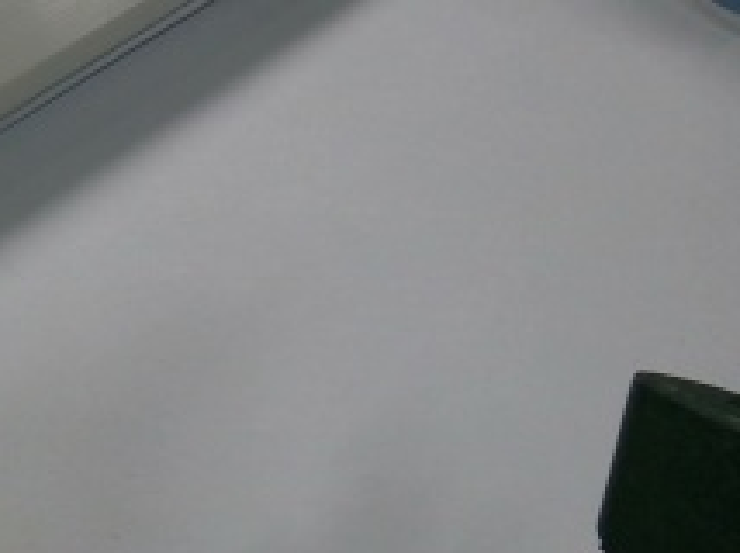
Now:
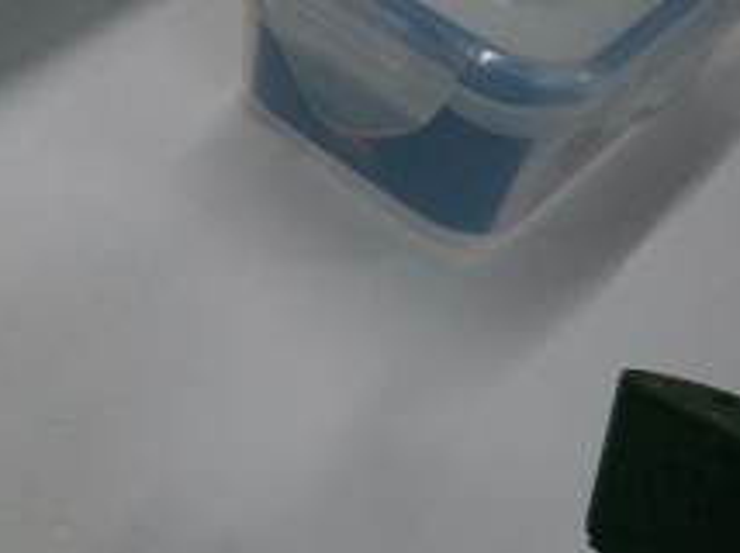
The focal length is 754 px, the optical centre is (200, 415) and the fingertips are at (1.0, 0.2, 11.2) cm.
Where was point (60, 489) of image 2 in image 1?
[138, 534]
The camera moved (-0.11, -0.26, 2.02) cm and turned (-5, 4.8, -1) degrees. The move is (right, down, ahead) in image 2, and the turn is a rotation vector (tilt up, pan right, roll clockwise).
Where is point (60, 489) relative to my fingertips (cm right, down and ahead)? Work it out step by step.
Match in image 1: (138, 534)
Lens distortion: small
With the camera's turn undone = (138, 534) rotated by (5, -4.8, 1) degrees = (73, 467)
Shift in y = 467 − 489 = -22 px
Pixels from centre = 467 − 415 = 52 px
Depth = (focal length × move down − pixels from centre × move ahead) ÷ shift = (754 × (-0.26) − 52 × 2.02) ÷ (-22) = (-196.04 − 105.04) ÷ (-22) = -301.08 ÷ (-22) = 13.7 cm
Right of the camera = (x − centre x) × depth ÷ focal length = (60 − 200) × 13.7 ÷ 754 = -2.5 cm
Down from the camera = (y − centre y) × depth ÷ focal length = (489 − 415) × 13.7 ÷ 754 = 1.3 cm
From the fingertips = (right, down, depth) − fingertips = (-2.5, 1.3, 13.7) − (1.0, 0.2, 11.2) = (-3.5, 1.1, 2.5) cm
Would the fingertips close on that exact spot? no
